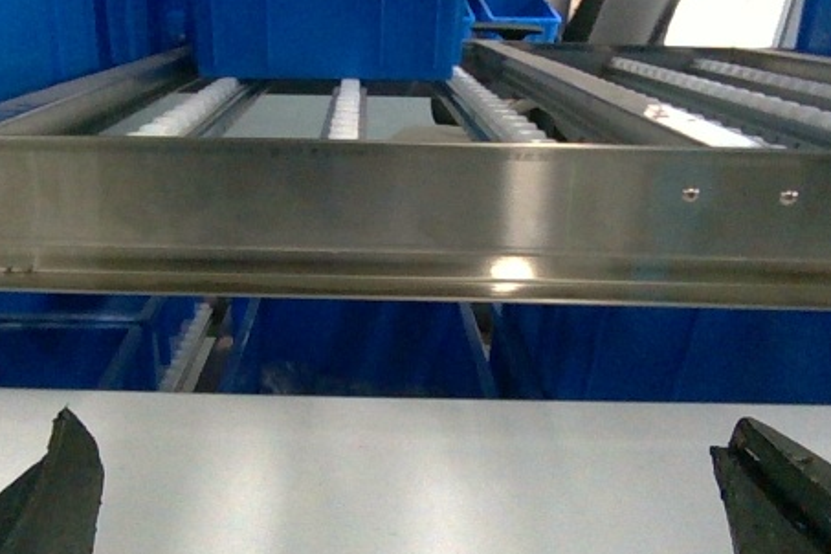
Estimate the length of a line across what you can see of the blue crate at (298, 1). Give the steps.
Actual size ≈ 31.6 cm
Endpoints: (190, 0), (462, 4)
Size in the image = sqrt((462 - 190)^2 + (4 - 0)^2) = 272 px
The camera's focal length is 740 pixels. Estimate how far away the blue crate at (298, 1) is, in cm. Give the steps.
Depth = focal length * actual size / size in the image = 740 * 31.6 / 272 = 86.0 cm
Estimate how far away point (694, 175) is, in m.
0.42
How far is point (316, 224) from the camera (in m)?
0.44
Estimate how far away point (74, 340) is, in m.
1.04
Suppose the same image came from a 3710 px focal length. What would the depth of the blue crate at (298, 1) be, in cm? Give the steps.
Depth = focal length * actual size / size in the image = 3710 * 31.6 / 272 = 431.0 cm
